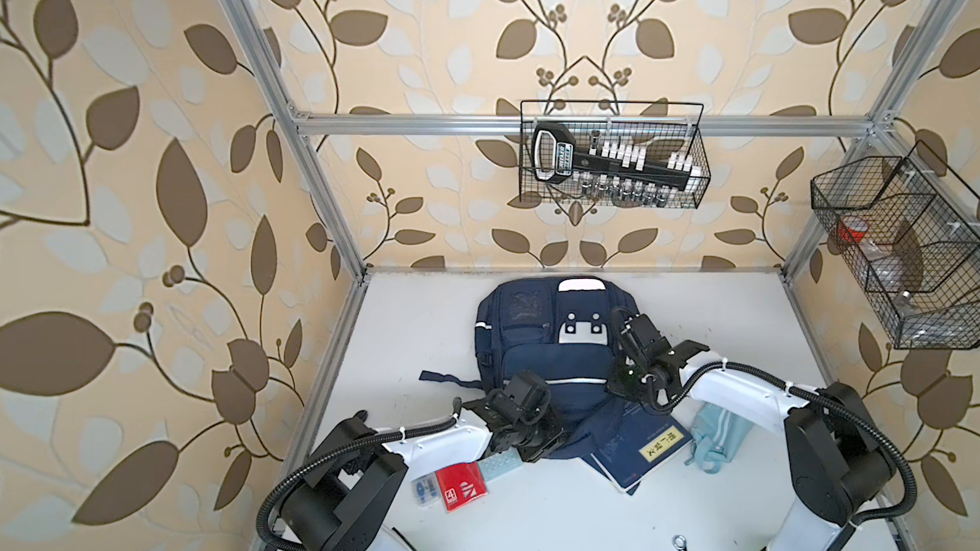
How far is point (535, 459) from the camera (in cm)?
80.9
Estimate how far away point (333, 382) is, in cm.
102.7
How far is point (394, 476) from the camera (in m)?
0.454
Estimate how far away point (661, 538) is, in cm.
80.8
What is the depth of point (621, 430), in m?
0.913
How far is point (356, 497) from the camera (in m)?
0.450
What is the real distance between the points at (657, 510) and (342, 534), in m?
0.616
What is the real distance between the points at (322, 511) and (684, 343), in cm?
53.1
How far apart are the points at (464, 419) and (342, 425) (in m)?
0.173
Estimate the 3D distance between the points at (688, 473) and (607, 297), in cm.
42.6
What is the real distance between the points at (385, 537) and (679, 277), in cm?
94.7
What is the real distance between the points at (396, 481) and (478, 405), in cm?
22.9
